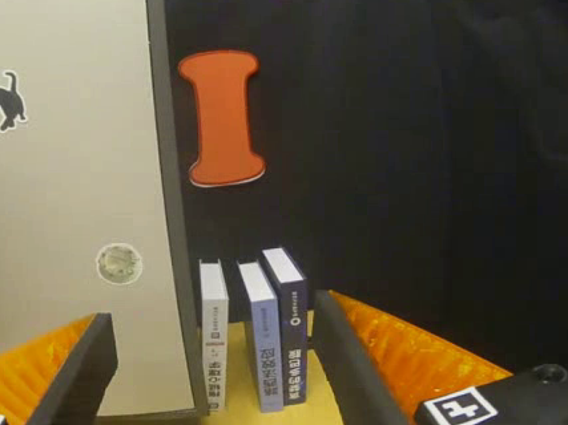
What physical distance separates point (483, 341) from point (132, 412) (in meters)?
0.922

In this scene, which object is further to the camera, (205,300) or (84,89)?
(205,300)

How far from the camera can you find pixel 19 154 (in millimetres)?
318

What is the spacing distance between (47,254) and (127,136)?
0.485 ft

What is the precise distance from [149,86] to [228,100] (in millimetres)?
537

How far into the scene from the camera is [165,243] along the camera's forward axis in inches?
15.15

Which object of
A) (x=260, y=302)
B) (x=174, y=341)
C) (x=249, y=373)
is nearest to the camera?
(x=174, y=341)

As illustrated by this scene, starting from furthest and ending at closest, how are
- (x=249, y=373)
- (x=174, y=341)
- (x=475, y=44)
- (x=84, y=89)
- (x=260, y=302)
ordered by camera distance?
(x=475, y=44)
(x=249, y=373)
(x=260, y=302)
(x=174, y=341)
(x=84, y=89)

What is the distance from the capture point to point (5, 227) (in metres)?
0.329

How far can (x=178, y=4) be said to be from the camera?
781 mm

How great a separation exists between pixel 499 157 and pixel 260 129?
1.876 ft

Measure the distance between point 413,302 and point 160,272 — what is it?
91.1cm

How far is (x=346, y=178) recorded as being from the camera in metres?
0.991

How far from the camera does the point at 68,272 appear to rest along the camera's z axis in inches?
14.17

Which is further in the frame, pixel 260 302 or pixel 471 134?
pixel 471 134

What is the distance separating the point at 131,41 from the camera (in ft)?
1.078

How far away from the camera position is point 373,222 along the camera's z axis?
1039mm

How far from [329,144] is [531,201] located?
50.4 centimetres

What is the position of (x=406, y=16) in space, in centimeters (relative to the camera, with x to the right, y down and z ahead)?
(33.1, -53.1, 93.3)

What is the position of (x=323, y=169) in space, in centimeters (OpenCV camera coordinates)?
(9.3, -11.0, 97.0)

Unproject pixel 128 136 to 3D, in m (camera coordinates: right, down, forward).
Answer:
(-0.136, -0.074, 0.349)

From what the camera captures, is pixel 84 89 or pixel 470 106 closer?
pixel 84 89

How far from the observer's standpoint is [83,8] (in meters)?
0.305
